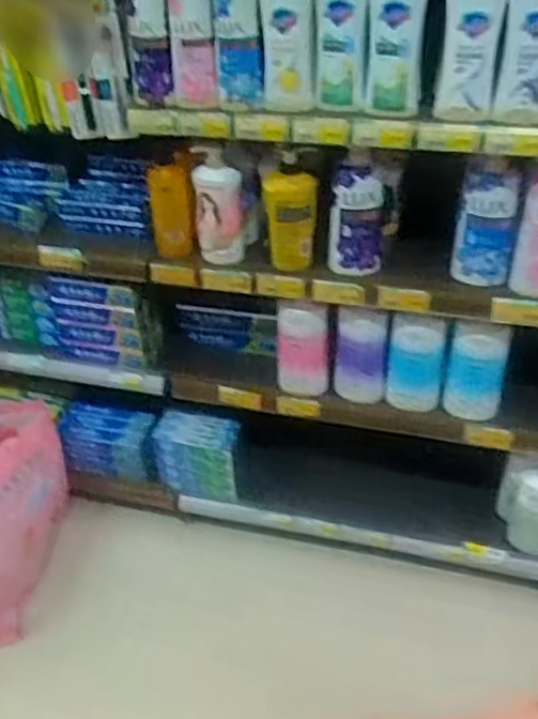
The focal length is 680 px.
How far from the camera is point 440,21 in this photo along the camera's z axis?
915 millimetres

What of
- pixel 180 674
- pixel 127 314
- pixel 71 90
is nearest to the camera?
pixel 71 90

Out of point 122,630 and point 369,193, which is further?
point 122,630

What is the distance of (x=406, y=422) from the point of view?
1398mm

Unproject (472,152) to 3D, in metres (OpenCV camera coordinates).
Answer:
(0.301, -0.307, 0.990)

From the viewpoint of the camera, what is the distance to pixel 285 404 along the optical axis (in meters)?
1.458

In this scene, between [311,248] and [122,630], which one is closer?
[311,248]

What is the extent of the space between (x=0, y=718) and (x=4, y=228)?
0.992 metres

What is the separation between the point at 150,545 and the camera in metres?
1.673

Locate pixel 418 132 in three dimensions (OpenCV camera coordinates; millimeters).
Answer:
(224, -340, 994)

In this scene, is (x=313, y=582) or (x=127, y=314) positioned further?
(x=313, y=582)

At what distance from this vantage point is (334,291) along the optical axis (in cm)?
123.2

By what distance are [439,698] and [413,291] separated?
948 mm

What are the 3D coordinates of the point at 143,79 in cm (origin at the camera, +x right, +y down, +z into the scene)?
(-20.4, -45.7, 106.5)

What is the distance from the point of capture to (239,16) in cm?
97.3

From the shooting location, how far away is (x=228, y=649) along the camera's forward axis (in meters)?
1.630

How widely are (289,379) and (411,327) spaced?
0.285 metres

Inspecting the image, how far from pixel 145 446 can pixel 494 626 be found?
878 mm

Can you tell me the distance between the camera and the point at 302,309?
4.183 feet

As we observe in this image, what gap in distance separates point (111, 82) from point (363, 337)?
2.119 feet

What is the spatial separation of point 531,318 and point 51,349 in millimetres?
1049

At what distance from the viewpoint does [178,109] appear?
1.086 meters

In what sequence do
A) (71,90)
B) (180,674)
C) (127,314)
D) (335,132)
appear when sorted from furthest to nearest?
(180,674) → (127,314) → (71,90) → (335,132)
